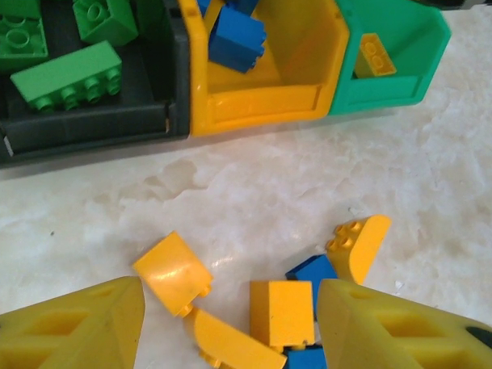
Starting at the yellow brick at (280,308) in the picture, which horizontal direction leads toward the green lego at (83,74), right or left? left
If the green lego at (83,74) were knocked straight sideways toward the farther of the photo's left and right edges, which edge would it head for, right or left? right
